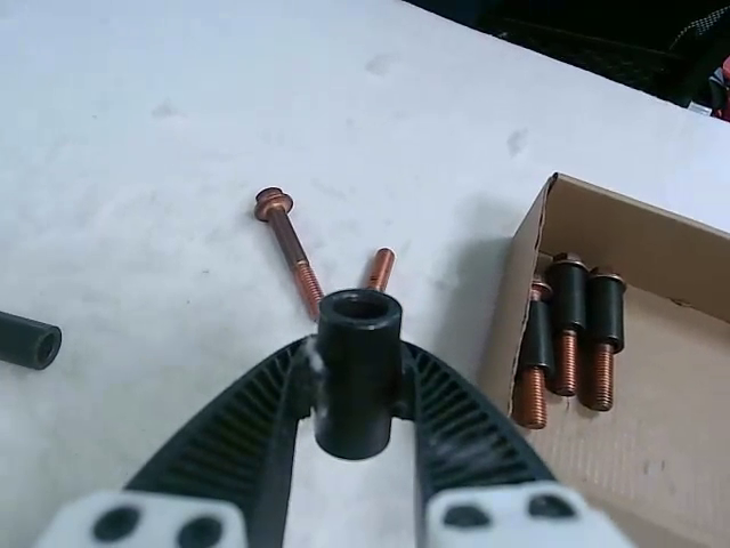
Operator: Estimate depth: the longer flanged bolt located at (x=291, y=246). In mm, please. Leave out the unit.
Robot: 247
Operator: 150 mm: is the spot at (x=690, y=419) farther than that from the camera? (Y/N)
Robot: Y
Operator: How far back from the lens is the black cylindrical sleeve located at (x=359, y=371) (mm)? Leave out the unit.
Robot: 114
